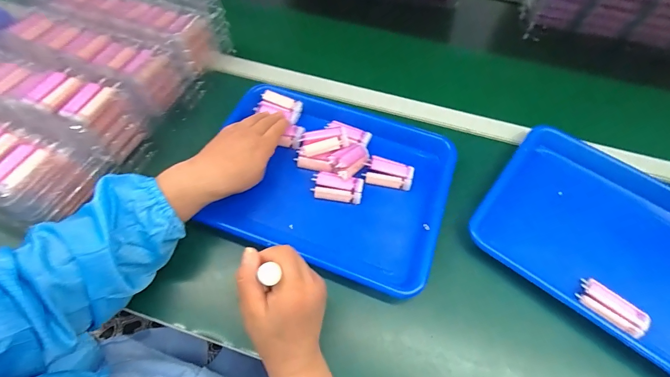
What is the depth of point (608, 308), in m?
0.377
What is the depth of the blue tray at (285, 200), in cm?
46.0
